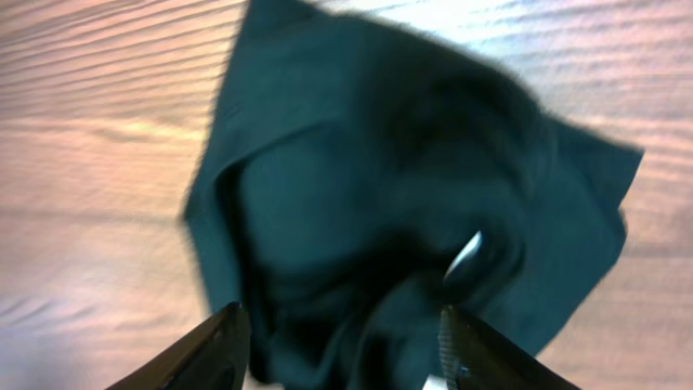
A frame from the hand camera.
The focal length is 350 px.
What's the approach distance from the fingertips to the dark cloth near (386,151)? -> It's 13.4 centimeters.
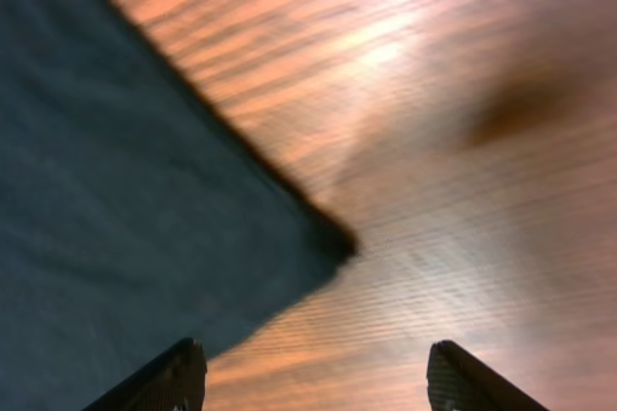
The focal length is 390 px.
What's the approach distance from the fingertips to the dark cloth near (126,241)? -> It's 10.3 centimeters.
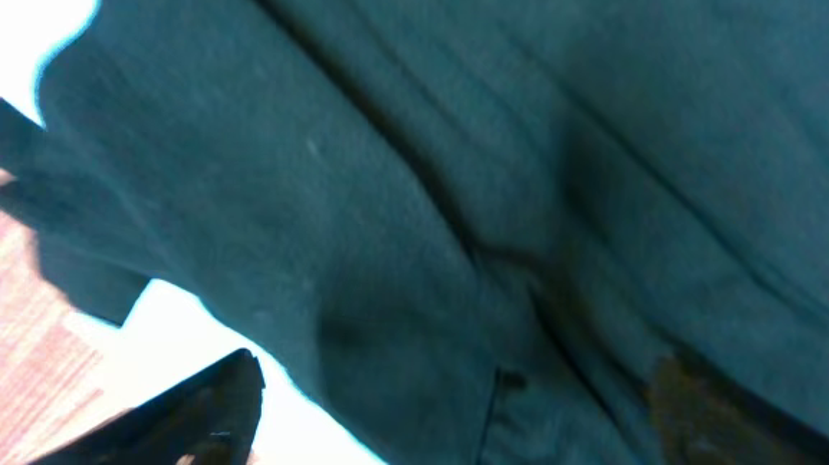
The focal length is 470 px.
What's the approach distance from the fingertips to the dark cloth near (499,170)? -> It's 6.0 centimeters.
